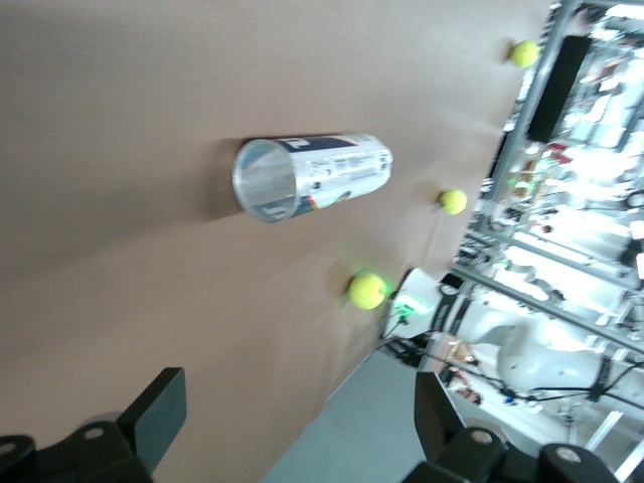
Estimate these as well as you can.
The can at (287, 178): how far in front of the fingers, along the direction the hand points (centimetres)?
19.5 centimetres
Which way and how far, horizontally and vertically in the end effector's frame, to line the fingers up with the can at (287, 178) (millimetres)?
24 millimetres to the left, 106 millimetres up
